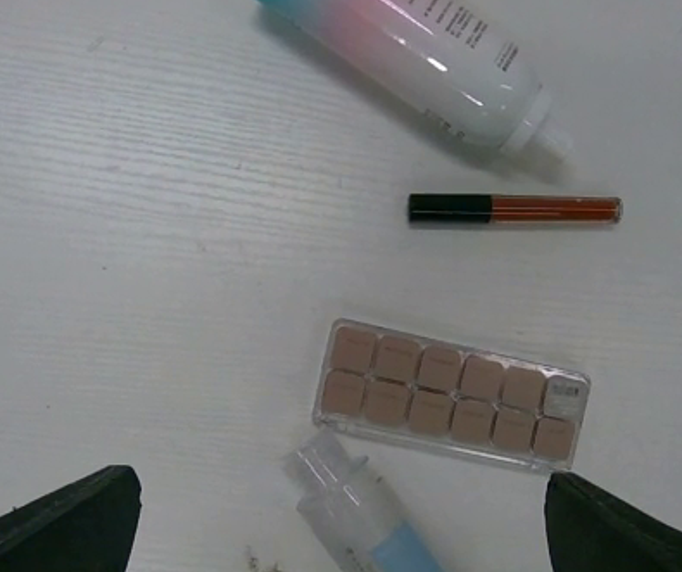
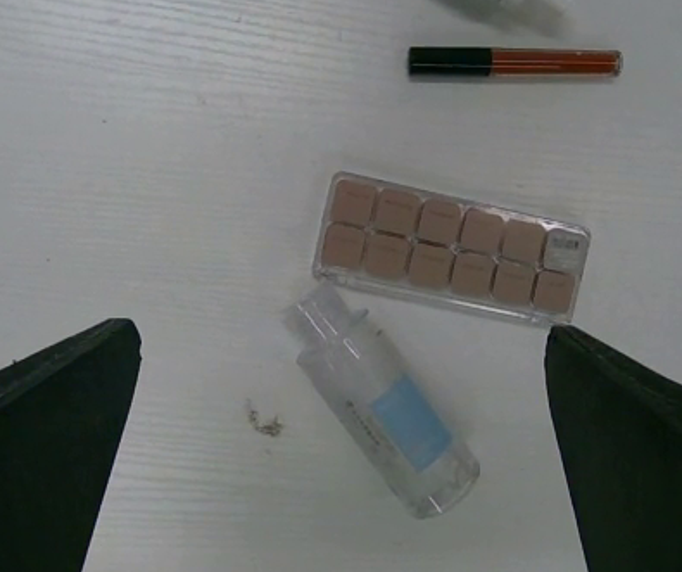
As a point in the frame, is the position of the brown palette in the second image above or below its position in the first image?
above

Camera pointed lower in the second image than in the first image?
yes

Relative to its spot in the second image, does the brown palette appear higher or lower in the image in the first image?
lower

